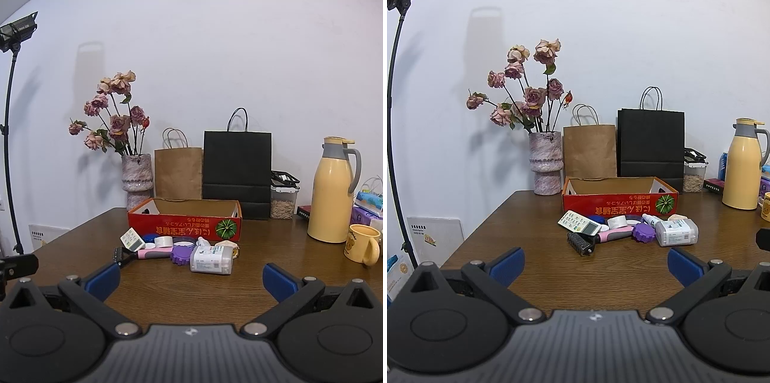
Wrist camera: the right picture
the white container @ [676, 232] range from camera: 45.0 cm
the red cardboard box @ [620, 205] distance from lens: 61.9 cm
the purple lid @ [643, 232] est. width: 5.2 cm
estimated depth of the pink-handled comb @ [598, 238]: 48.1 cm
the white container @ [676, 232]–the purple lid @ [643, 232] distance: 7.5 cm
